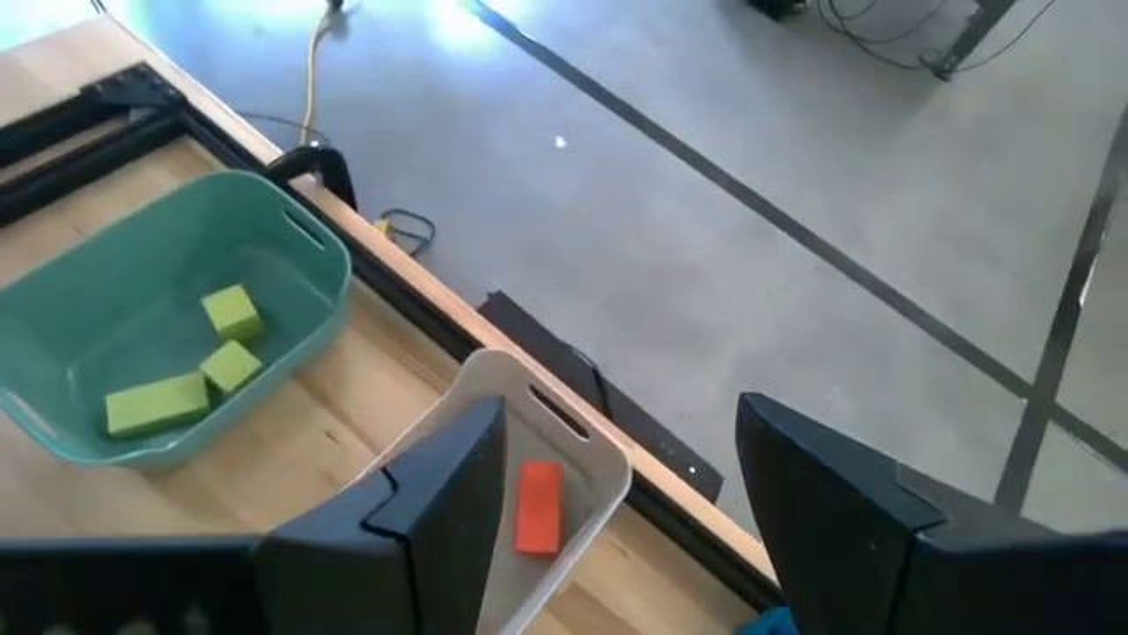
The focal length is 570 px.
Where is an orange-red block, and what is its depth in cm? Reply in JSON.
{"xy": [541, 475], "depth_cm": 41.3}
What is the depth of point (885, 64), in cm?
246.4
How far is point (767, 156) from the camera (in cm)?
201.7
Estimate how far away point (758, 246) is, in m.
1.80
